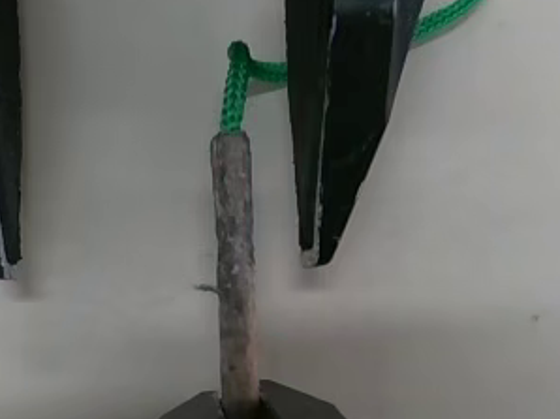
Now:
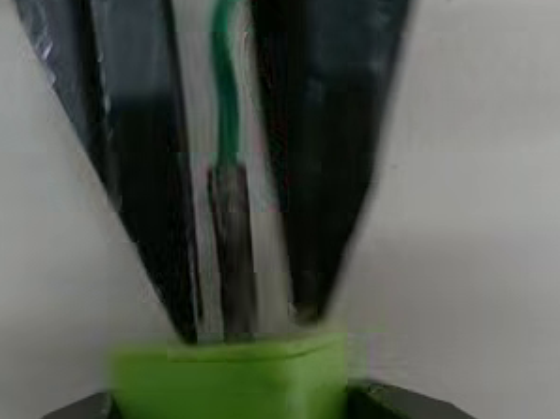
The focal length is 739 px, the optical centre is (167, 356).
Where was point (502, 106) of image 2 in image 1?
out of view
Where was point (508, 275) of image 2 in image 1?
out of view
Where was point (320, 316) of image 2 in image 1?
on the gripper
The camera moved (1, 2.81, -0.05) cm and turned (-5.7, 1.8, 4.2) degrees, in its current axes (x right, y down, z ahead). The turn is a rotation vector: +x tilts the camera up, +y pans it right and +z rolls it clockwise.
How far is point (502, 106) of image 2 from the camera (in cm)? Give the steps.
In image 1: out of view, so can't triangulate
Depth by eye ~ 10.4 cm
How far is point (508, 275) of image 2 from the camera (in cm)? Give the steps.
In image 1: out of view, so can't triangulate
Depth by eye ~ 10.4 cm
